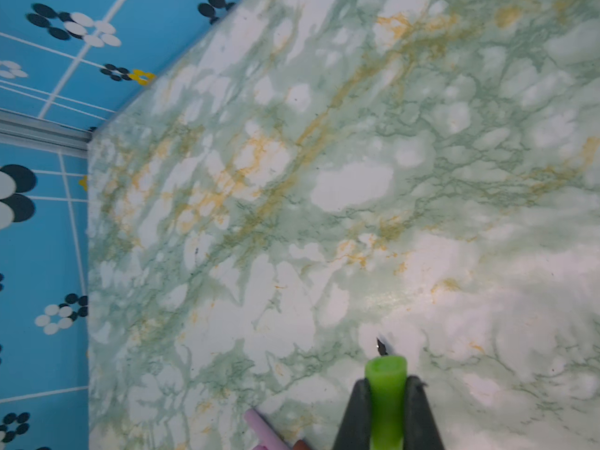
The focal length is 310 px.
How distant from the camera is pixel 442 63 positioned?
0.21 meters

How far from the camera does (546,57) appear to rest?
0.526ft

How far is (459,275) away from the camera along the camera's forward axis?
0.628 ft

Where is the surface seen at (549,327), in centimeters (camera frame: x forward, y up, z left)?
(15.3, -5.7, -14.5)

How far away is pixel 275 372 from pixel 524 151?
27.7cm

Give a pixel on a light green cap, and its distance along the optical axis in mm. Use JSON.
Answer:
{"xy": [385, 429], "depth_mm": 85}

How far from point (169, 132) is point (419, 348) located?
0.43 metres

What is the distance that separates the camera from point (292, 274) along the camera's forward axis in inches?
11.88

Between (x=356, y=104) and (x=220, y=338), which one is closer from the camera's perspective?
(x=356, y=104)

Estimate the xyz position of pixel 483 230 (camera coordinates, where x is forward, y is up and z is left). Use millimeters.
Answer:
(182, -3, -120)

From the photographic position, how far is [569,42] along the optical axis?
15.2cm

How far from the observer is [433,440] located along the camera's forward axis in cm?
6.4

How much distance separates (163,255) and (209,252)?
4.13 inches

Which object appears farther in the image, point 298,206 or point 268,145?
point 268,145

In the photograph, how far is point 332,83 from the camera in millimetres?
282

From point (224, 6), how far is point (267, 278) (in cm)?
34.4

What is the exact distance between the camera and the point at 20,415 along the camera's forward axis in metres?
0.62
